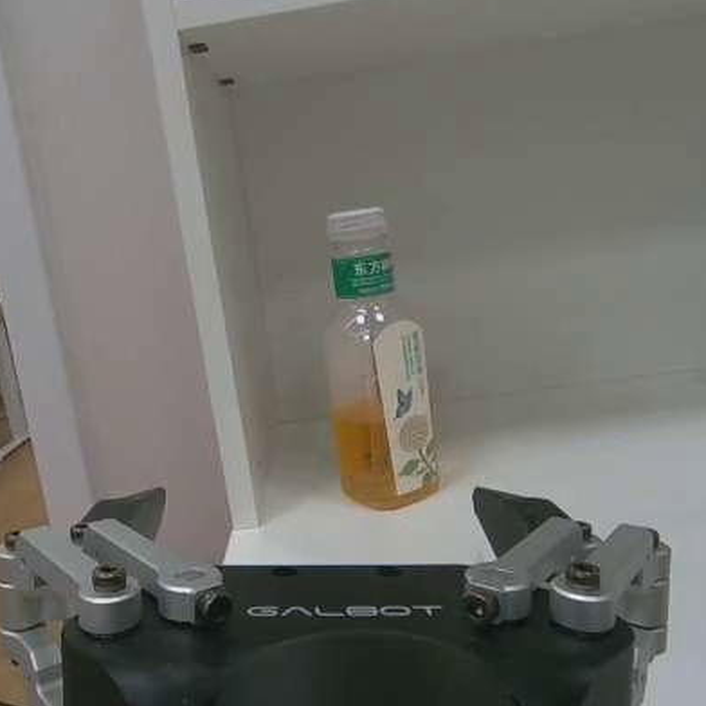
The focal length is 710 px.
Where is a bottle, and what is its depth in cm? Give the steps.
Location: (377, 359)
Edges: (356, 211), (394, 506)
Size in the image = sqrt((394 - 356)**2 + (506 - 211)**2) = 297 px
Real size ~ 20.1 cm
Distance = focal length * real size / size in the image = 710 * 20.1 / 297 = 48.1 cm
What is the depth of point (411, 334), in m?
0.473
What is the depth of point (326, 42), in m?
0.523
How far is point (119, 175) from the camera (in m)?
0.695
